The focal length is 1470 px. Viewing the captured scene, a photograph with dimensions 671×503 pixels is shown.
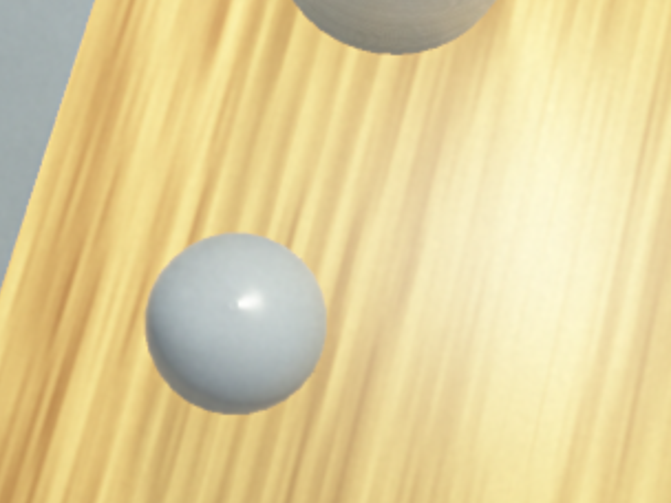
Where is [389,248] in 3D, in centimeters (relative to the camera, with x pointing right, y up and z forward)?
(1.4, 0.1, 37.5)

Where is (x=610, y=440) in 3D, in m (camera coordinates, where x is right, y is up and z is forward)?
(0.068, -0.047, 0.366)

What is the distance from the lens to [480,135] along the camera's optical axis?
38.3 centimetres

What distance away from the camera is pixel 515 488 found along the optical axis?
0.362 meters

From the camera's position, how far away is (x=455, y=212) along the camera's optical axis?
378mm

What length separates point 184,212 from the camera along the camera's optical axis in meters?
0.375

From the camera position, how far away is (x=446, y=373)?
36.8 cm

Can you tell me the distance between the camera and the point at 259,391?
333 mm

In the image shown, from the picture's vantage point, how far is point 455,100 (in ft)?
1.262

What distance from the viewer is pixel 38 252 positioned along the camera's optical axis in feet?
1.218

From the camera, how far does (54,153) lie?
1.238 ft
